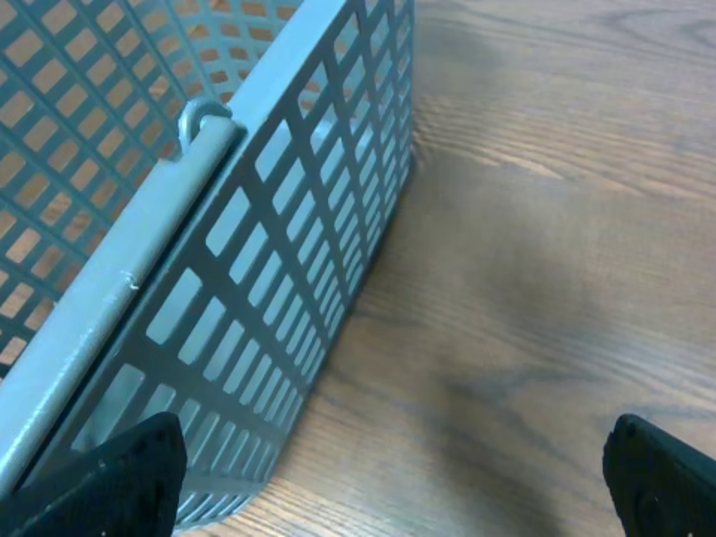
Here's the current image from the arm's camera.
Query: Compute the depth of pixel (494, 143) in camera coordinates. Round it.
Result: 48 centimetres
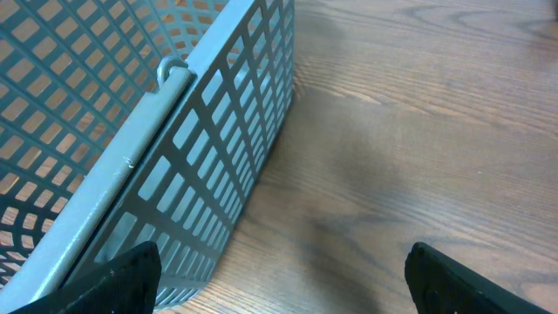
Query: Compute the depth of pixel (235, 166) in camera coordinates. Round it.
Result: 29 centimetres
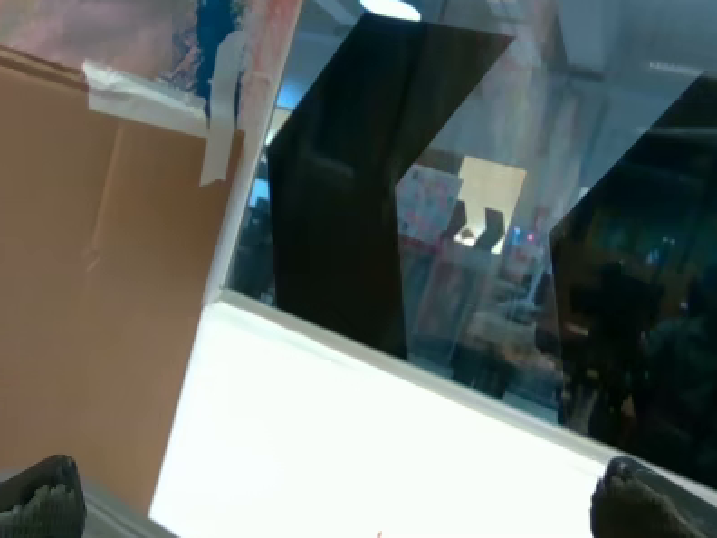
Query: Compute the depth of pixel (353, 468) in camera coordinates. Round it.
Result: 77 centimetres
